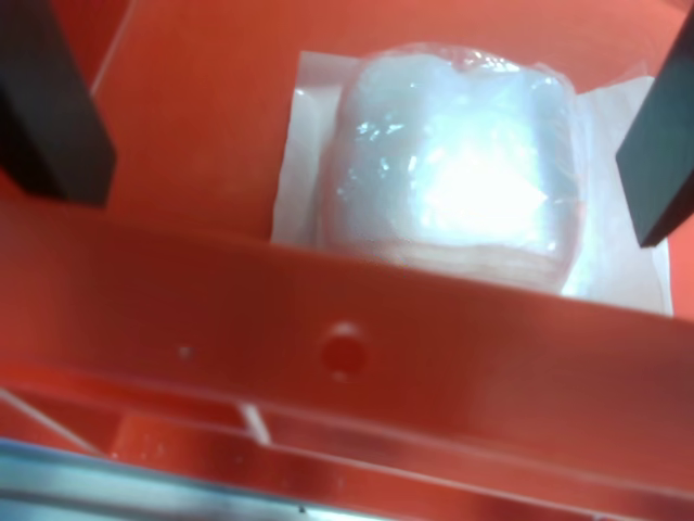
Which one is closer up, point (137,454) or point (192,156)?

point (137,454)

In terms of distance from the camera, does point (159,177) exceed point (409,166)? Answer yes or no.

yes

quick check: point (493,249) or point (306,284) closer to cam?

point (306,284)

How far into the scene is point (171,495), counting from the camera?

0.131 m

